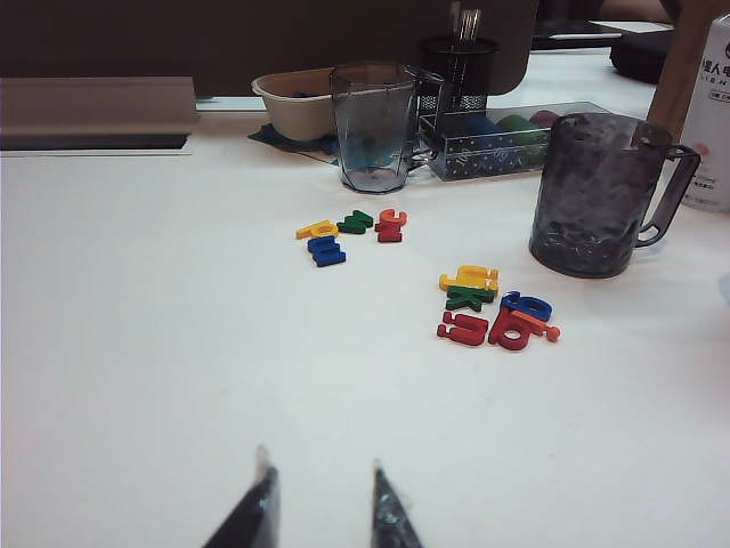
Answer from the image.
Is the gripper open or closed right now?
It is open
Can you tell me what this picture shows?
A gripper points toward a white table with two groups of colorful plastic letters, two mugs, a bowl and a clear container near the back.
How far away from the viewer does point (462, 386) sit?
The depth is 29 cm.
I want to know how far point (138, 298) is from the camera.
Estimated at 35 cm.
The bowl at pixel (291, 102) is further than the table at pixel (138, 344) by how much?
It's 21 cm farther away.
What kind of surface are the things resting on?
A white tabletop
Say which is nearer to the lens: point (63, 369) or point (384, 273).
Point (63, 369), it seems.
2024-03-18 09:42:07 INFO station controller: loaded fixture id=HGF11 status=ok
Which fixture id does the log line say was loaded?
The fixture id loaded was HGF11.
